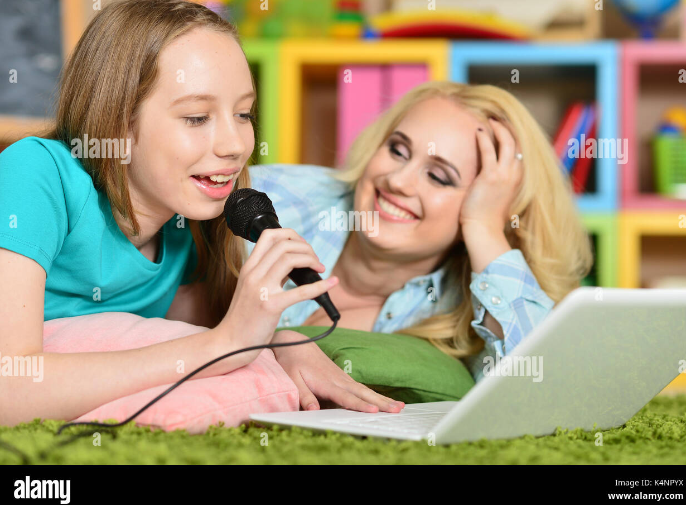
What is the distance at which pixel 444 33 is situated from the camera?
2.26 metres

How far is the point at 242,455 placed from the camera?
61cm

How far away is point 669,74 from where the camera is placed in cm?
246

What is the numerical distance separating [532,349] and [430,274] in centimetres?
90

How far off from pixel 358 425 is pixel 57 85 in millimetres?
734

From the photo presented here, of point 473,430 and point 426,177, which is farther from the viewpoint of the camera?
point 426,177

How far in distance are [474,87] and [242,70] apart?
29.1 inches

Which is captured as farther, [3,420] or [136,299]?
[136,299]

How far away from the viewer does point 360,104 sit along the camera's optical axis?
90.1 inches

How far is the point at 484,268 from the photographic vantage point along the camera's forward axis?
139cm

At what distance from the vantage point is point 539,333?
25.1 inches

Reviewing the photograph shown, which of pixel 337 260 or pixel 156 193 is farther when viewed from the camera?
pixel 337 260

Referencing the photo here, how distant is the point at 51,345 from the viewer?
0.90 metres

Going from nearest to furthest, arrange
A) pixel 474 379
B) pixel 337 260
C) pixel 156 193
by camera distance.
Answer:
pixel 156 193
pixel 474 379
pixel 337 260

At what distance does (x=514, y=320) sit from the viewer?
1.33 metres

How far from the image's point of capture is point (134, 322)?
96 centimetres

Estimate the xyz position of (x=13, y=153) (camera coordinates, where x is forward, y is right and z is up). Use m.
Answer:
(0.93, -0.43, 0.13)

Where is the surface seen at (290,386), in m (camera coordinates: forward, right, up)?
(0.91, -0.07, -0.17)

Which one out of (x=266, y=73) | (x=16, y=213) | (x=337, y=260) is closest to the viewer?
(x=16, y=213)

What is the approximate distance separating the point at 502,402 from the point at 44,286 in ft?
1.98

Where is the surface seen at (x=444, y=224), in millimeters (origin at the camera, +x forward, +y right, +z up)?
(1465, 211, 59)

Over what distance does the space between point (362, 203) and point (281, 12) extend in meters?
1.08

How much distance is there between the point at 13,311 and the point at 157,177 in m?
0.28
